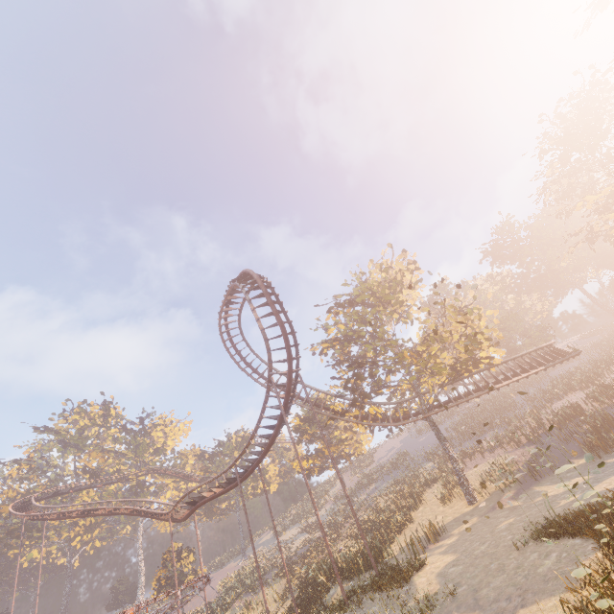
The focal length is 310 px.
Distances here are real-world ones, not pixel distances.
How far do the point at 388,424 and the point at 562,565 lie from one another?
17529mm

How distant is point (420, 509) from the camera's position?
27.2 meters

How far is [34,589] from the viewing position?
206 ft

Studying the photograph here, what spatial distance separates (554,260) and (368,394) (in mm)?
65906

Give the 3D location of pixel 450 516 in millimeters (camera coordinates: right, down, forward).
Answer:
(10344, 15118, 22141)

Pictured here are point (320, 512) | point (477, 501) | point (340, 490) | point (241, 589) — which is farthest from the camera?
point (340, 490)

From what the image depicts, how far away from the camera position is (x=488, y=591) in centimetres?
957

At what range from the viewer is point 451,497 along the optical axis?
25.1 metres

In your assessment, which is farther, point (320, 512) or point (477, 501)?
point (320, 512)

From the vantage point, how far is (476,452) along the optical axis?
30781 millimetres

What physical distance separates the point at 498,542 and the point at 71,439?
253 feet

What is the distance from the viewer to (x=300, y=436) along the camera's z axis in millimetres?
46844

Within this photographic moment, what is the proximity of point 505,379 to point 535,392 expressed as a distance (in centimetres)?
2234

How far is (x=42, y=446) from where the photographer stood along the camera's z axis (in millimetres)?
60188

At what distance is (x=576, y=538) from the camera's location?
9570 millimetres

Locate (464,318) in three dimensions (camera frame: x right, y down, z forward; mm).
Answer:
(11309, 791, 22000)

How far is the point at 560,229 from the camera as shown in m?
64.6

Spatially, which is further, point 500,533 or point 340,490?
point 340,490

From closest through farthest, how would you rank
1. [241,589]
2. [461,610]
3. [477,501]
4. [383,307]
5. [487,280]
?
1. [461,610]
2. [477,501]
3. [383,307]
4. [241,589]
5. [487,280]

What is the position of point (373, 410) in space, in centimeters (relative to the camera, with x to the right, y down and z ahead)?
(590, 913, 2717)

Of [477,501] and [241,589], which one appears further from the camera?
[241,589]

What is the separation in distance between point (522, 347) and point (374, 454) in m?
37.8

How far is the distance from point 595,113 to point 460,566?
1845 inches
